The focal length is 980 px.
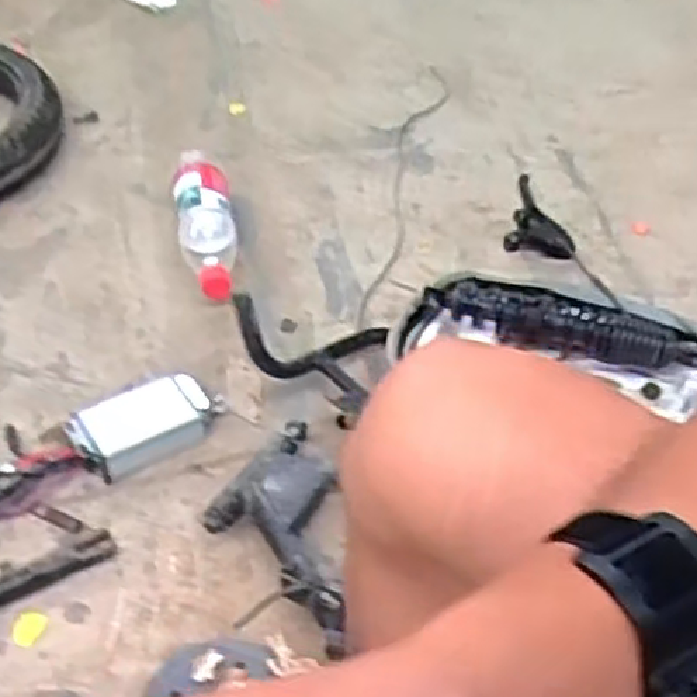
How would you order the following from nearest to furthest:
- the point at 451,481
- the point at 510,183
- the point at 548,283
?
1. the point at 451,481
2. the point at 548,283
3. the point at 510,183

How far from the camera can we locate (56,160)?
1.222 metres

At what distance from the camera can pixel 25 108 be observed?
1.204 meters

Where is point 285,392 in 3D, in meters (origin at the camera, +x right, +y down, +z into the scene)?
(-0.062, 0.047, 1.008)

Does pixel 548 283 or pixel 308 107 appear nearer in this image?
pixel 548 283

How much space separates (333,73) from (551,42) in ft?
1.088

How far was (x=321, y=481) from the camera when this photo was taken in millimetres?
887

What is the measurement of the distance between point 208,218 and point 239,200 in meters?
0.079

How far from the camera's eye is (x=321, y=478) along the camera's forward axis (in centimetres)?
88.8

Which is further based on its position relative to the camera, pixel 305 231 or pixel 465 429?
pixel 305 231

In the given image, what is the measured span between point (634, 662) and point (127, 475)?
729mm

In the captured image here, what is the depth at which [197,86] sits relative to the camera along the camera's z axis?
1.317 metres

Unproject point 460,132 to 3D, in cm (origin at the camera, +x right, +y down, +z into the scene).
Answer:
(14.2, -26.8, 125.4)

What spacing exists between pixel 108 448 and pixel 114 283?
23.2 centimetres

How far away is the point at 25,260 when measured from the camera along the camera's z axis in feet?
3.672

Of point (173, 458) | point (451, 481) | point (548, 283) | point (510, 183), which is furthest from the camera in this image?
point (510, 183)

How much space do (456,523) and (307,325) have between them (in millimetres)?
720

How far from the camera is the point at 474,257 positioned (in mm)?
1109

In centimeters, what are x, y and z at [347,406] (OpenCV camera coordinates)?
(0.1, 5.7, 94.1)

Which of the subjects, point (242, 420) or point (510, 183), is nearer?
point (242, 420)

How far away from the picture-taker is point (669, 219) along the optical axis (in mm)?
1190

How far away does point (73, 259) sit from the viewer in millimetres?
1119

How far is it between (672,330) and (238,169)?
562mm
